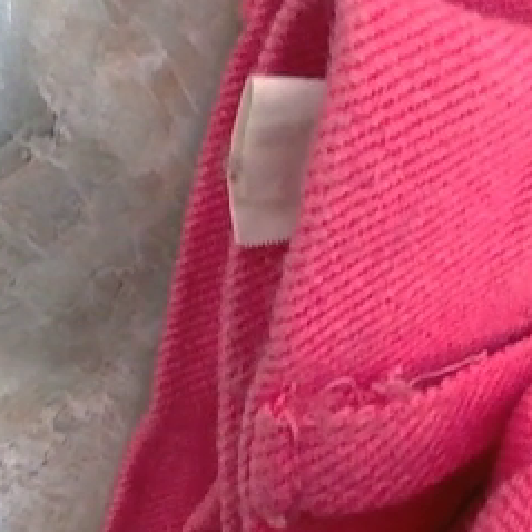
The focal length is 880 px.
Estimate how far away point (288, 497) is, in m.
0.089
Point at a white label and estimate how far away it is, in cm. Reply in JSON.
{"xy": [270, 159], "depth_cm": 8.6}
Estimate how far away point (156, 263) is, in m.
0.103
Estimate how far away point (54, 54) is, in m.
0.086
